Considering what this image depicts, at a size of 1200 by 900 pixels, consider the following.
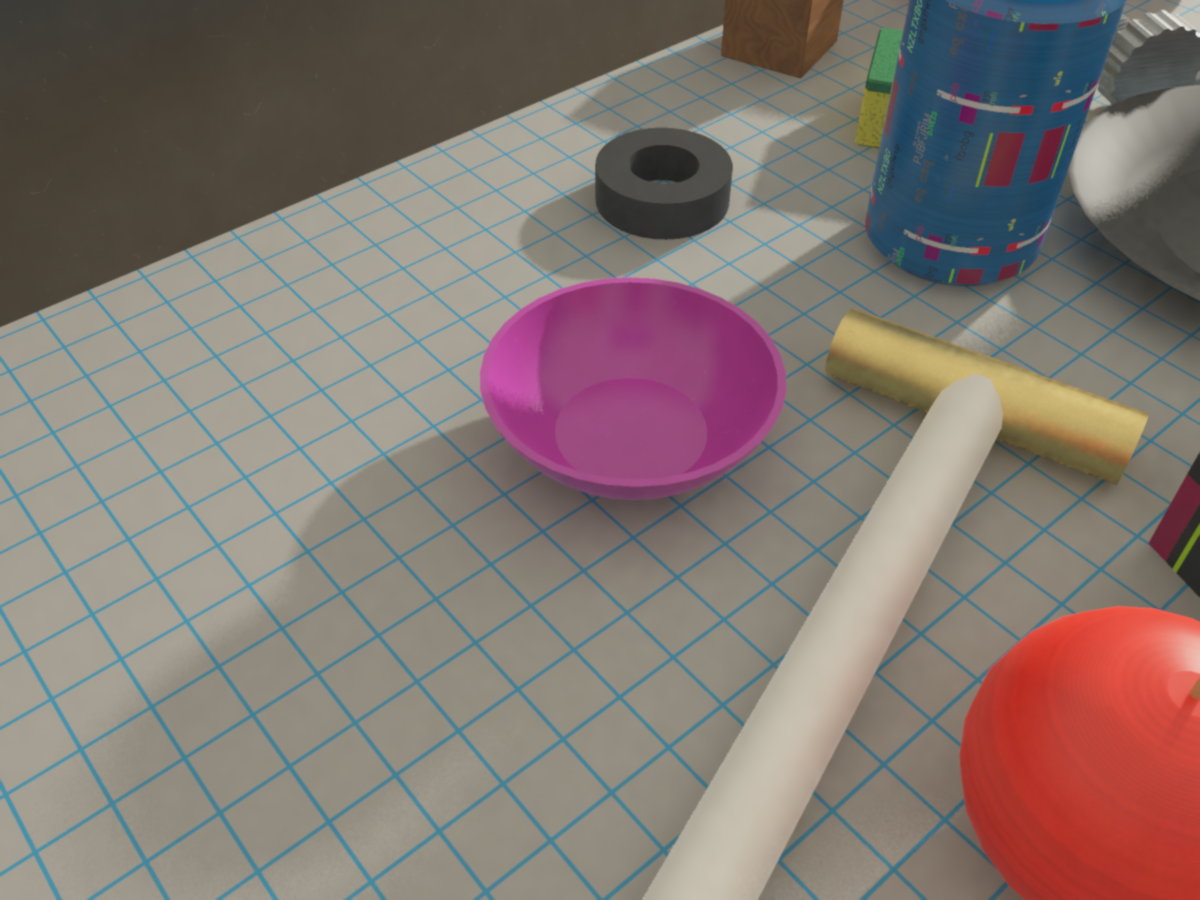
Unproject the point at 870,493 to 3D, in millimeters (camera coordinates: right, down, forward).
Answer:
(95, 15, 399)

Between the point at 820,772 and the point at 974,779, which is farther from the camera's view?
the point at 820,772

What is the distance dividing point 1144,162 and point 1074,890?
15.25 inches

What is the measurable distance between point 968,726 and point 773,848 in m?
0.059

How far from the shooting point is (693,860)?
28.2cm

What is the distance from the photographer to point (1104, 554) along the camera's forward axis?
380 mm

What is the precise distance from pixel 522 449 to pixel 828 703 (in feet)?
0.413

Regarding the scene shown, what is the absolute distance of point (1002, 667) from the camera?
286 millimetres

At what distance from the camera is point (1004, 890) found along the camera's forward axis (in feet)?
0.991

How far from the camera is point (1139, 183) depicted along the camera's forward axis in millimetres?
519

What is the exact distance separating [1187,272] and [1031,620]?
202mm

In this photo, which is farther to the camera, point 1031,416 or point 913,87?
point 913,87

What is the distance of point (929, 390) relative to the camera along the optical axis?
1.347 feet

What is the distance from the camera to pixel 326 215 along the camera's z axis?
0.515m

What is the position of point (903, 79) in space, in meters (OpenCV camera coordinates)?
(0.117, -0.143, 0.438)

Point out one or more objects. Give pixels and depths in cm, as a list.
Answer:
- bowl (632, 386): 43.1 cm

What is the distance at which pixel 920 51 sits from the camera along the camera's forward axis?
1.384 feet

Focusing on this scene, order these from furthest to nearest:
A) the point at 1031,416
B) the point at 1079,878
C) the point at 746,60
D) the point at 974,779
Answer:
the point at 746,60 → the point at 1031,416 → the point at 974,779 → the point at 1079,878
